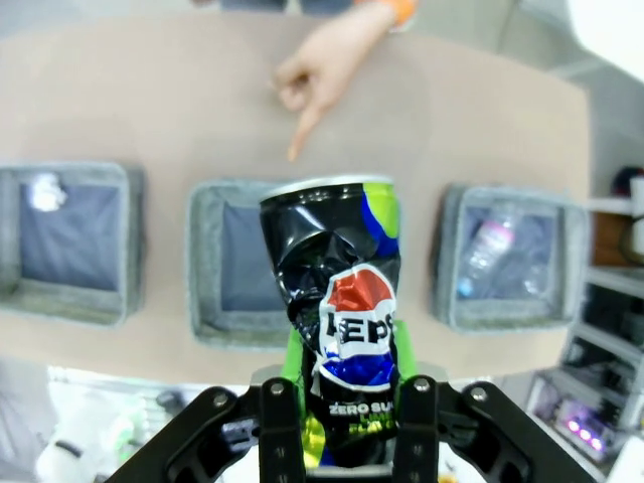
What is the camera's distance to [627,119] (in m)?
1.682

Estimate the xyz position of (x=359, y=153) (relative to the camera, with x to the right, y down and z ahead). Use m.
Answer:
(0.061, -0.144, 0.540)

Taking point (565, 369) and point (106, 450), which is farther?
point (565, 369)

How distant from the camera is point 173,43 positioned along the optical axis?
474 mm

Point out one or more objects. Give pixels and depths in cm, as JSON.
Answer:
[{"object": "dented dark can", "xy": [340, 322], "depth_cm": 11.1}]

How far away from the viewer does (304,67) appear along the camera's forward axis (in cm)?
35.7

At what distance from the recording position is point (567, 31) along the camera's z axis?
1.520m

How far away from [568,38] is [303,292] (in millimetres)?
2357

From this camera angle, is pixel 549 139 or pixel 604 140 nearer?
pixel 549 139

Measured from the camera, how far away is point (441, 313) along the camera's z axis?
0.543 meters

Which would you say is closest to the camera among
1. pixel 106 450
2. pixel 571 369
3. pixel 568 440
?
pixel 106 450

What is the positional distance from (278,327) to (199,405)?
18.21 inches

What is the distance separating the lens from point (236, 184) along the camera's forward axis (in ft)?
1.441

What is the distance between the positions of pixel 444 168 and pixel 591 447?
2138mm

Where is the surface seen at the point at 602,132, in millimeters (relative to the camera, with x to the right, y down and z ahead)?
(1678, -695, 1656)

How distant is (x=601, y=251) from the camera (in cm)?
146.3

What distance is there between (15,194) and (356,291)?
2.045ft

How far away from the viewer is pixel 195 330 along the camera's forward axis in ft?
1.549
